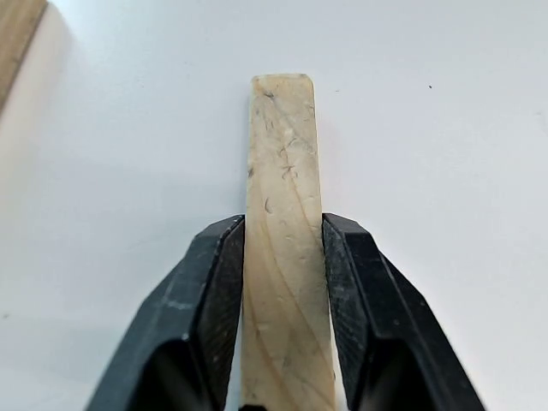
Say the depth of the spot at 179,271. No need to be exact.
6 centimeters
I want to know how far the short loose crossbar at 283,146 is from the camera. No need to be exact.
10 centimeters
Need to know the nearer one: the spot at 286,164 or the spot at 229,379.
the spot at 229,379
Which is the closer of the two, the spot at 244,383 or the spot at 149,87?
the spot at 244,383
How far apart are the short loose crossbar at 283,146 and the spot at 229,379 in real space, point to point? No need to be exact.
8 centimeters
